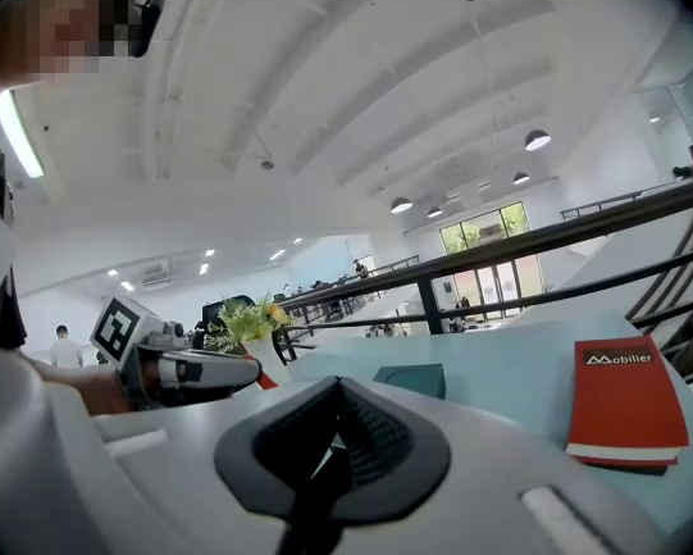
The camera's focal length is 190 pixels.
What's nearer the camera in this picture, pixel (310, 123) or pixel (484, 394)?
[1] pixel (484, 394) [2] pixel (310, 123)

[1]

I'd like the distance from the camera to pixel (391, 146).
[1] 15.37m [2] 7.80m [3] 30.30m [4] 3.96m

[4]

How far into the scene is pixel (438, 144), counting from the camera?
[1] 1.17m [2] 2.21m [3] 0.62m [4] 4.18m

[4]

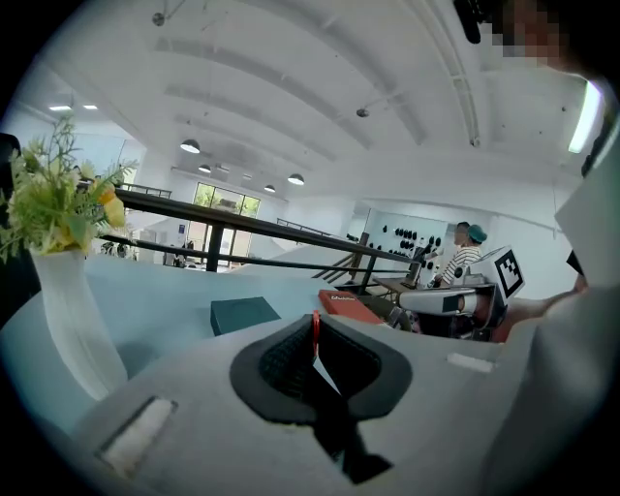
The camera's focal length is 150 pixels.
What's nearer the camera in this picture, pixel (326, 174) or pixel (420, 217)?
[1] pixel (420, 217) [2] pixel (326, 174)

[1]

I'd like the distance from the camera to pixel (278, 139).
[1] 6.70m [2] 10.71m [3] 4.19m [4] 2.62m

[3]

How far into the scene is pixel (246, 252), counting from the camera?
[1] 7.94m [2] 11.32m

[1]

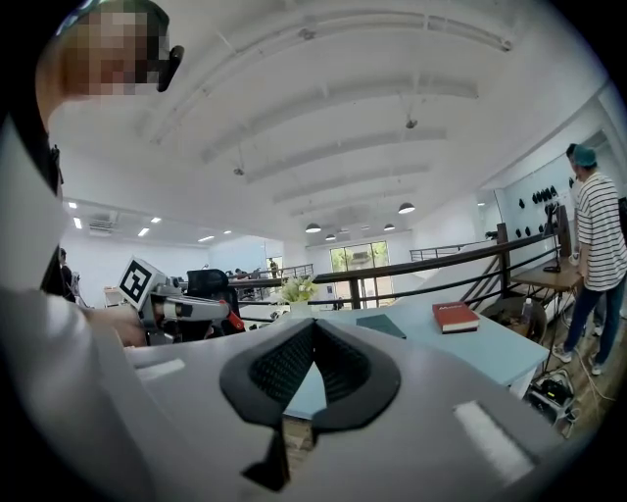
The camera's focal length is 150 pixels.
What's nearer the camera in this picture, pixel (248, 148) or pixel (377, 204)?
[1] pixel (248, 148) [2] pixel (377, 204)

[1]

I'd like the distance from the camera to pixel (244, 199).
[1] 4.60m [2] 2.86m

[1]

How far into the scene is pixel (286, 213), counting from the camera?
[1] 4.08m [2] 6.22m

[2]

